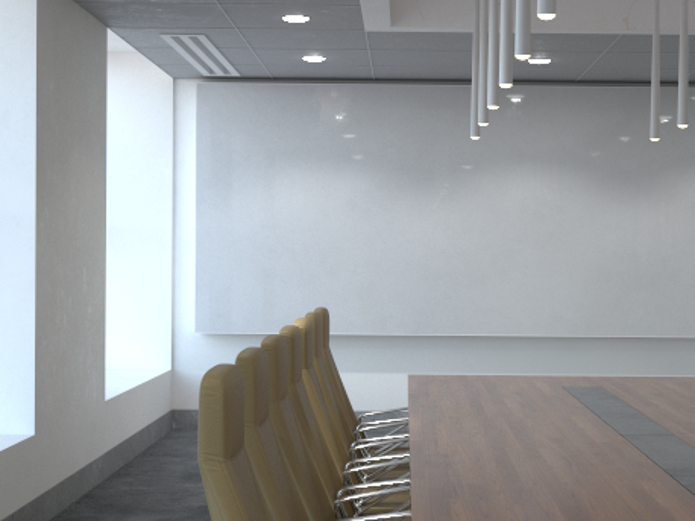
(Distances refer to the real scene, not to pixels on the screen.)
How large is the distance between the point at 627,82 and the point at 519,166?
139 centimetres

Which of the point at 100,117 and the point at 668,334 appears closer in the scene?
the point at 100,117

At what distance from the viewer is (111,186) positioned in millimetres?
13545

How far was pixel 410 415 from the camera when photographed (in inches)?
283

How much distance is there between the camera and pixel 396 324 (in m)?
13.3

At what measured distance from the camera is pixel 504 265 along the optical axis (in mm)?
13214

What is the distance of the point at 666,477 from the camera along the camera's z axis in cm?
515

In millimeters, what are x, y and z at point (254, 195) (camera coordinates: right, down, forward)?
(-913, -641, 13320)

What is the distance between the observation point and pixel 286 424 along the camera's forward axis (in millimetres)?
5485

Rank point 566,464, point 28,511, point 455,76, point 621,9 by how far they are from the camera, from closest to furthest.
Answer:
point 566,464 < point 28,511 < point 621,9 < point 455,76

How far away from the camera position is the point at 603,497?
4724mm

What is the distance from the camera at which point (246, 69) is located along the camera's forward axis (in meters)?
12.8

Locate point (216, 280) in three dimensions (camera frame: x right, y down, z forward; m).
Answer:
(-1.29, 0.20, 13.33)

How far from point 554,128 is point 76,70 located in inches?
210

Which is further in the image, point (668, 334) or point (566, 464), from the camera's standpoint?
point (668, 334)

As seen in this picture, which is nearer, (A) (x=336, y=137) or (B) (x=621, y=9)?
(B) (x=621, y=9)

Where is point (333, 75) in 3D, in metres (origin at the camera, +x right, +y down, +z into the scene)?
(-0.13, -1.80, 13.11)

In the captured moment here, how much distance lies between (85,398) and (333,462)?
146 inches

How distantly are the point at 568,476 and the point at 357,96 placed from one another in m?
8.48

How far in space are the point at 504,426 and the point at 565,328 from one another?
659cm

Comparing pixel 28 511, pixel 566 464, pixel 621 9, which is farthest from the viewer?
pixel 621 9

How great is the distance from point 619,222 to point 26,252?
658 cm

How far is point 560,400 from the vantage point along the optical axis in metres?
7.99
